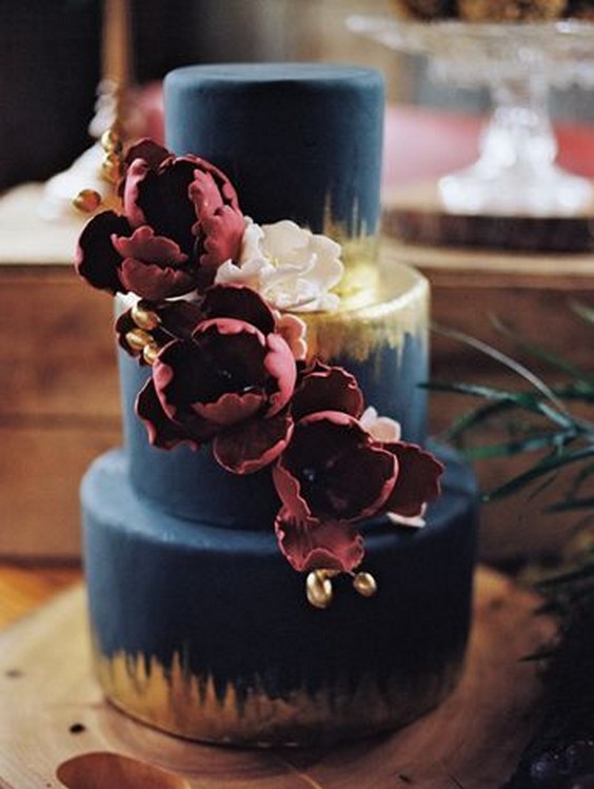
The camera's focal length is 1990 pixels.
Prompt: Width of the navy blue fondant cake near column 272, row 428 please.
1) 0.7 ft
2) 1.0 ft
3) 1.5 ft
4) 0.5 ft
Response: 1)

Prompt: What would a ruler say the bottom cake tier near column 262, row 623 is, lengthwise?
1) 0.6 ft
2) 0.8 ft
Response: 2)

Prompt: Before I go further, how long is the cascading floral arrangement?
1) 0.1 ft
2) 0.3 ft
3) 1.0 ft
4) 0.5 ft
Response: 3)

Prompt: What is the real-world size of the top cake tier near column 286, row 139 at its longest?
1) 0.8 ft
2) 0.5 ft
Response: 2)

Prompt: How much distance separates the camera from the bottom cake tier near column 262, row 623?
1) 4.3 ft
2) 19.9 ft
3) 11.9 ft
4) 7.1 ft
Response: 1)

